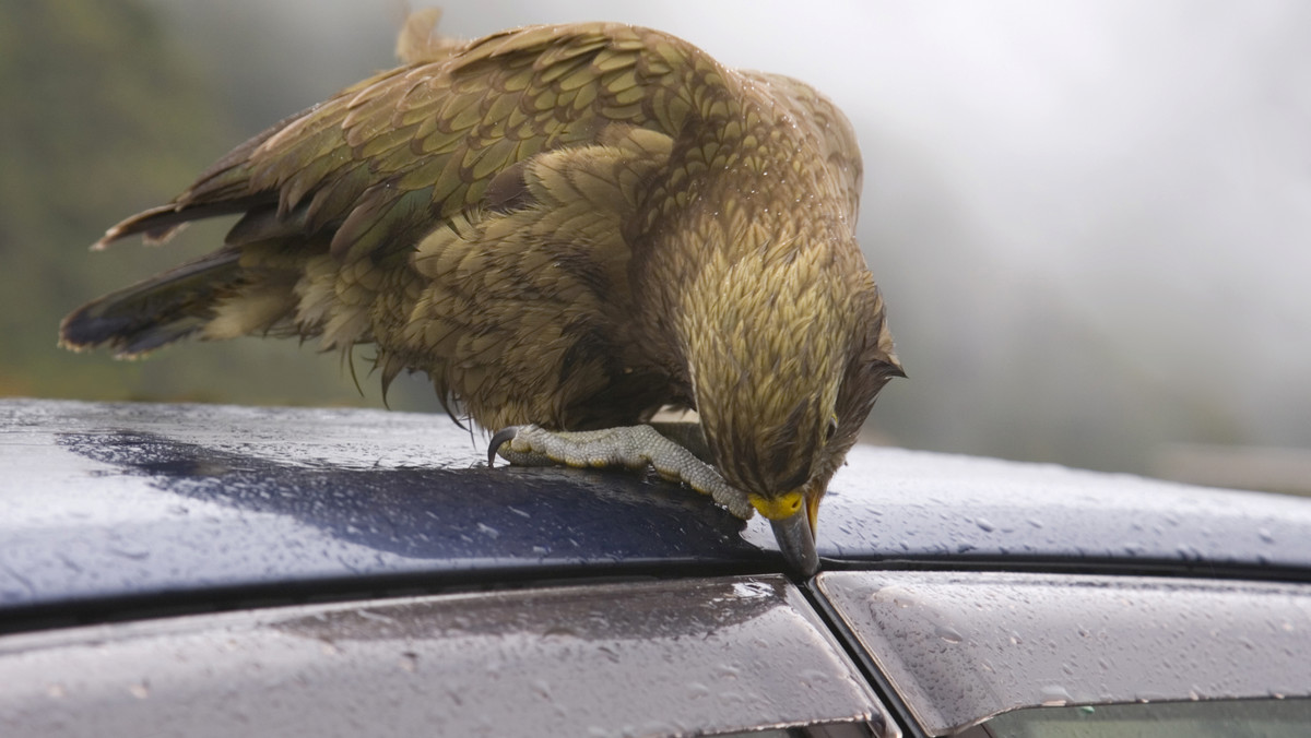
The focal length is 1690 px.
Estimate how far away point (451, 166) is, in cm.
70.6
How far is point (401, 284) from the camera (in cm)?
73.1
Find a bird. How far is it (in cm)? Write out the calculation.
Position in the image: (558, 257)
Edges: (119, 224), (880, 309)
Size in pixels = √((880 − 119)² + (309 − 224)²) = 766 px
Real size ≈ 32.0 cm
Depth = focal length × real size / size in pixels = 1690 × 32.0 / 766 = 70.6 cm
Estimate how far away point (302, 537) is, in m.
0.454
